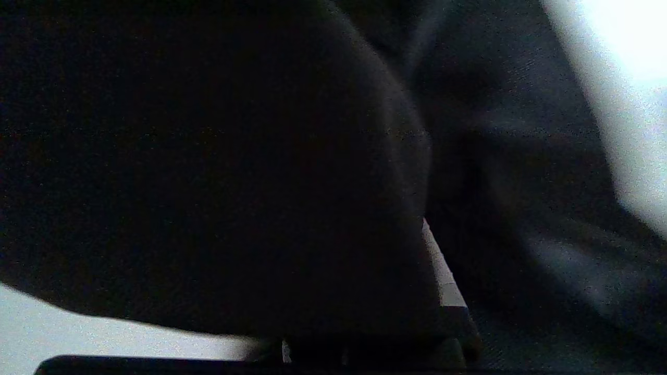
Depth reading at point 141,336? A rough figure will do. 0.18 meters.
